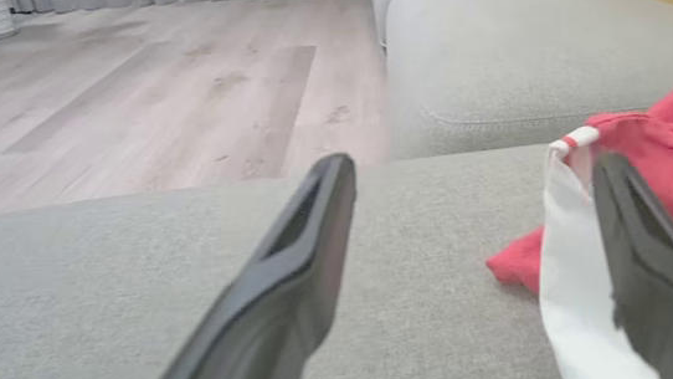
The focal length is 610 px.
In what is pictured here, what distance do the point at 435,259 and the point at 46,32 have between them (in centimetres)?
326.7

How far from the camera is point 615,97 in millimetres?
634

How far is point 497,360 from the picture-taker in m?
0.262

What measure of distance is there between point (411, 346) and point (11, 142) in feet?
5.771

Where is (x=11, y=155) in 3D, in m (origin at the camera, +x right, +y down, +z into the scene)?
(-0.797, -0.092, 1.709)

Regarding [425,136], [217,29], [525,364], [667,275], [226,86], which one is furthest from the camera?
[217,29]

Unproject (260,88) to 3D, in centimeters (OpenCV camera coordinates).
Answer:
(-23.2, -32.2, 199.0)

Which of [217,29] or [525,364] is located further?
[217,29]

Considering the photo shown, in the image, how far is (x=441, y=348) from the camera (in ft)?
0.905

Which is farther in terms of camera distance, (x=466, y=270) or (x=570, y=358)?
(x=466, y=270)

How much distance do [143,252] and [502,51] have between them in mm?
543

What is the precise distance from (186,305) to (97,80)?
2111mm

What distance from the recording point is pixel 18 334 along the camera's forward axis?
0.348 metres

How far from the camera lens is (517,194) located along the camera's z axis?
15.32 inches

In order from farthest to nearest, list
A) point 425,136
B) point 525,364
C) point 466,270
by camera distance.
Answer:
point 425,136 > point 466,270 > point 525,364

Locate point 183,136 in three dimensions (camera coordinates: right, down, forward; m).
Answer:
(-0.388, -0.145, 1.697)

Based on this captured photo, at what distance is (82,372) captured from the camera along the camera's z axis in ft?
1.020

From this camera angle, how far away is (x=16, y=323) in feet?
1.179

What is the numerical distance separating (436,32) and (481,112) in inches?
12.94

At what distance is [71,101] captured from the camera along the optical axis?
207.6 cm

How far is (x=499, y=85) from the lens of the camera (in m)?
0.686

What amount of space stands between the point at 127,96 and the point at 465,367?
1.969 meters
